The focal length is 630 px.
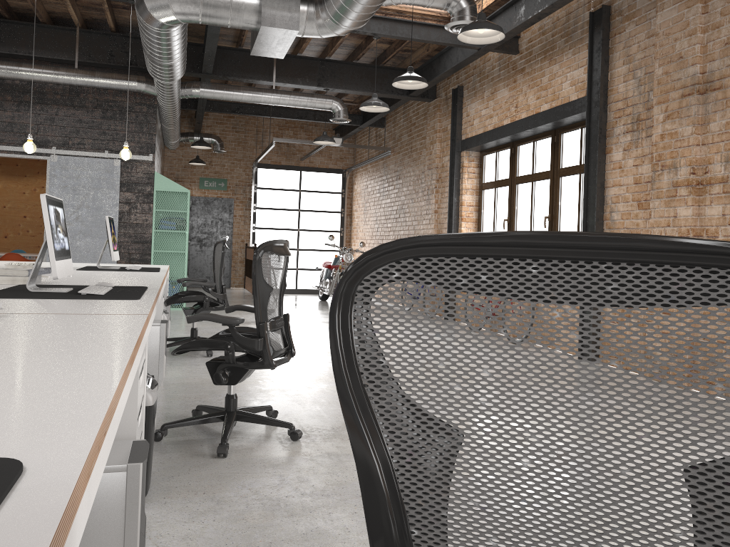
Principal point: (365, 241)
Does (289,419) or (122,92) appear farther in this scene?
(122,92)

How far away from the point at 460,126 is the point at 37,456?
30.0 feet

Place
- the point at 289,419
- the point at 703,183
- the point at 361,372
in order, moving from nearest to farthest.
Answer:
the point at 361,372
the point at 289,419
the point at 703,183

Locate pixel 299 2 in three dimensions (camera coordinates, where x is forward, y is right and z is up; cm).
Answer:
(545, -57, 206)

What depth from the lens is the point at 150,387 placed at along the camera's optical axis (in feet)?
8.62

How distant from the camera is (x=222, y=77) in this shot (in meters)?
9.54

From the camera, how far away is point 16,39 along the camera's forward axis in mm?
8800

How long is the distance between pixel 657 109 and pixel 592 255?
5.45 meters

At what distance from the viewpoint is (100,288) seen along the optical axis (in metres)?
3.39

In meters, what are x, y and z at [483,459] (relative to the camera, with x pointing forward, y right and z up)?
(0.76, 0.14, -0.26)

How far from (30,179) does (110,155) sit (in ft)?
18.0

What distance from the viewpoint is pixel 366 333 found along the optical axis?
82cm

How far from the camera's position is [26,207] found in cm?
1359

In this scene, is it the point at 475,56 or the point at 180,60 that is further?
the point at 475,56

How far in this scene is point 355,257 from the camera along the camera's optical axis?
15.0m

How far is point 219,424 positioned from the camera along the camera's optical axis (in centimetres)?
365

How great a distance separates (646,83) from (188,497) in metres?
5.21

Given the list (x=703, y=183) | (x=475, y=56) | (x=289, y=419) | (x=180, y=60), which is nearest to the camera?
(x=289, y=419)

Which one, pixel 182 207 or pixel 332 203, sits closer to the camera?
pixel 182 207

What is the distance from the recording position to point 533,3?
22.3ft

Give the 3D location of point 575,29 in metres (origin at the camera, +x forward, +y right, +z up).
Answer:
(6.84, 2.28, 2.30)

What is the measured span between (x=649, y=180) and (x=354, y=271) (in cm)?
553

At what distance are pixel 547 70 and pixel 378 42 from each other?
324cm
